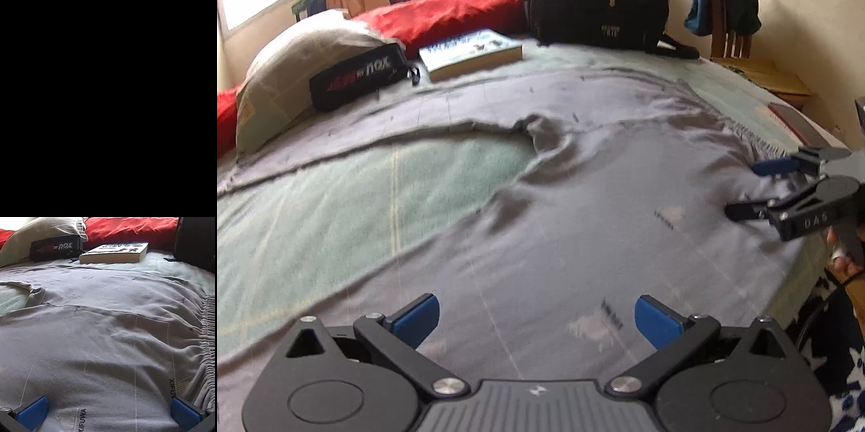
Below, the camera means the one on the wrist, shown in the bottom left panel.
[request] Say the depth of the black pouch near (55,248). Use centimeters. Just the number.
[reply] 65.4
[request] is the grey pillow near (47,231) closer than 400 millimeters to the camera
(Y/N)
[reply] N.
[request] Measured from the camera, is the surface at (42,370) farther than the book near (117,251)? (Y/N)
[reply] N.
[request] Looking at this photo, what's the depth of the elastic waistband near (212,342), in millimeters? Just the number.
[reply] 179
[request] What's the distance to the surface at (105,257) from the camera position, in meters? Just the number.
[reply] 0.538
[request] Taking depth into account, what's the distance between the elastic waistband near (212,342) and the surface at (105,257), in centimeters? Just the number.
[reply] 43.1
